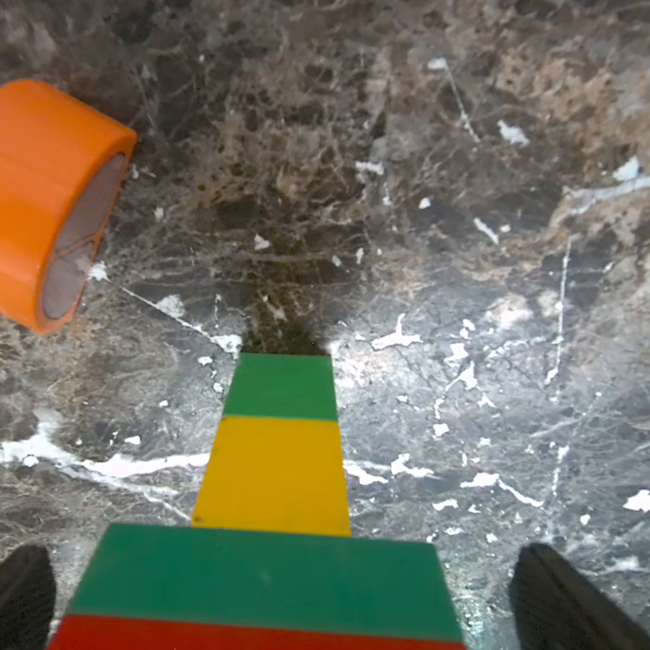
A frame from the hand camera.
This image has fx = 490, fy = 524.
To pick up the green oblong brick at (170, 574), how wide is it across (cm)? 1.5 cm.
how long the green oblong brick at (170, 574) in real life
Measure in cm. 6.0 cm.
